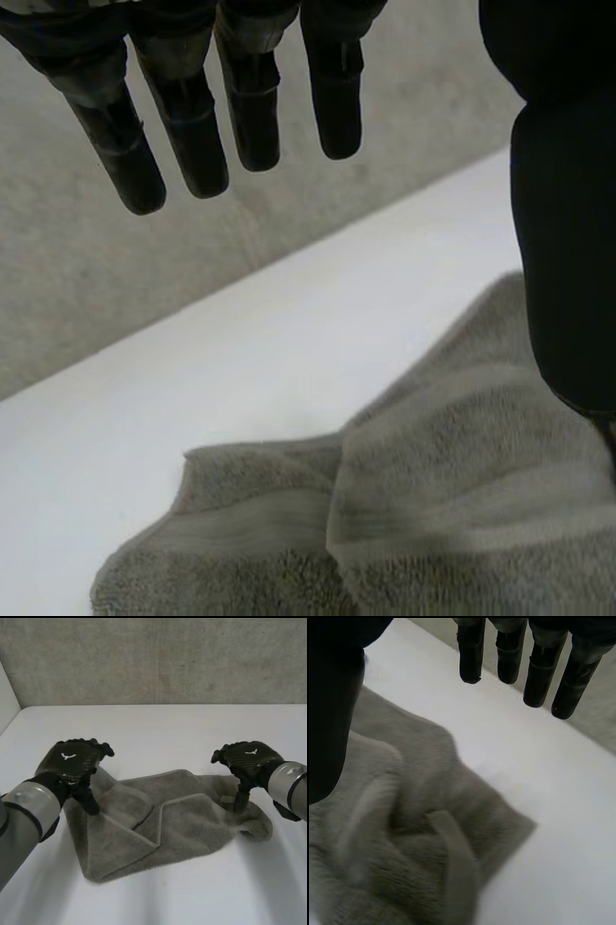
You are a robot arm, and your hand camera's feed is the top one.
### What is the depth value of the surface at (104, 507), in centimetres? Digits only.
45.4

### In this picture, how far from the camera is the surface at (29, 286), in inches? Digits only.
25.4

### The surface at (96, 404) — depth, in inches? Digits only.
23.3

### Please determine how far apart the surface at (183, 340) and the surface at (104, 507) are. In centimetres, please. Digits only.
23.9

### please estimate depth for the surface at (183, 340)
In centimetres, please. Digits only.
65.0

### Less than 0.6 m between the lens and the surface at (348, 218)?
no

